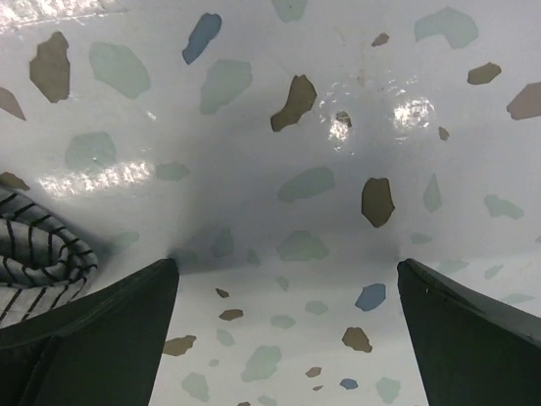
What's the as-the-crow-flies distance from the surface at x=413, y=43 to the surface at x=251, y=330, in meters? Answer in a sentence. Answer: The straight-line distance between the surface at x=413, y=43 and the surface at x=251, y=330 is 0.129 m.
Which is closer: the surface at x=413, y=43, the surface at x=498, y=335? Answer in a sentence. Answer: Between the surface at x=498, y=335 and the surface at x=413, y=43, the nearer to the camera turns out to be the surface at x=498, y=335.
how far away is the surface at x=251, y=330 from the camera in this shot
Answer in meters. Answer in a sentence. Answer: From where the picture was taken, the surface at x=251, y=330 is about 0.169 m away.
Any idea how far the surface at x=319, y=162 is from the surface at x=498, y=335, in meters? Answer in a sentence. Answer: The Euclidean distance from the surface at x=319, y=162 to the surface at x=498, y=335 measures 0.077 m.
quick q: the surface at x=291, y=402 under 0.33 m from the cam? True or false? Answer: True
